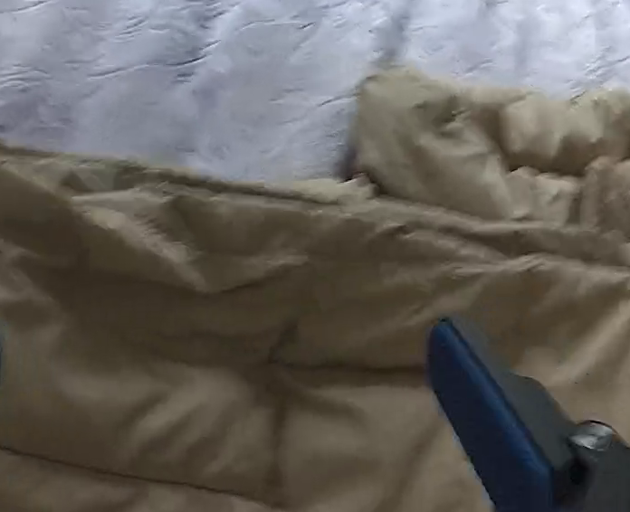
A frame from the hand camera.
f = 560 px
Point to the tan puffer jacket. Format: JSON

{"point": [297, 376]}

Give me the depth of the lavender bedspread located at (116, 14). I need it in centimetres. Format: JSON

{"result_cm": 30.8}

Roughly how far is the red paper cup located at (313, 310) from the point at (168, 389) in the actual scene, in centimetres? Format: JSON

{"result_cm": null}

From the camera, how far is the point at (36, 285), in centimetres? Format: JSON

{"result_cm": 20.0}

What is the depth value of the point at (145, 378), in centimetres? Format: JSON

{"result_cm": 21.0}

